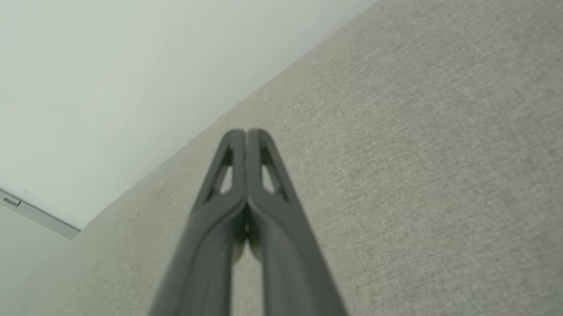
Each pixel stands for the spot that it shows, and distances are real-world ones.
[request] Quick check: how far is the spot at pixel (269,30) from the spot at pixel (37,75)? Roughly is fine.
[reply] 43 centimeters
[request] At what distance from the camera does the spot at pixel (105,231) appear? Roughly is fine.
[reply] 61 centimeters
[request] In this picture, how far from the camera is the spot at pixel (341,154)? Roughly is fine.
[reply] 30 centimeters
